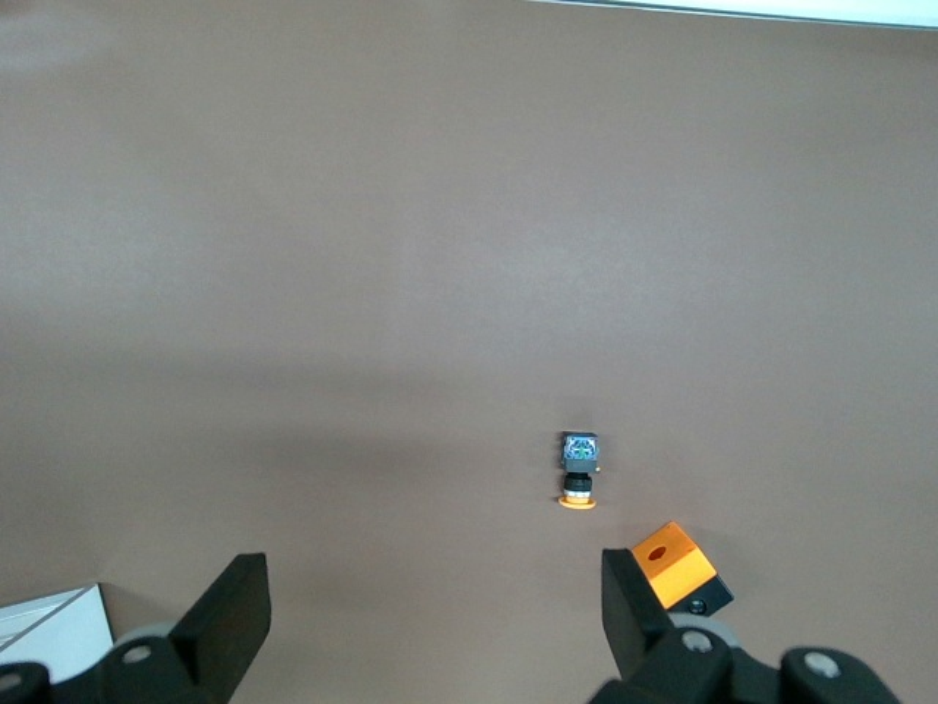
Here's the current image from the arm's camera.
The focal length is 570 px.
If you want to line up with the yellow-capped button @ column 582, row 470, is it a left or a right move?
right
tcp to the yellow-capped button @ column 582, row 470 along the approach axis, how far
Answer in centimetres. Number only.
41.3
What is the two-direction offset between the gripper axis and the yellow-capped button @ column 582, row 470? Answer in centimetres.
right by 12.8 and down by 10.9
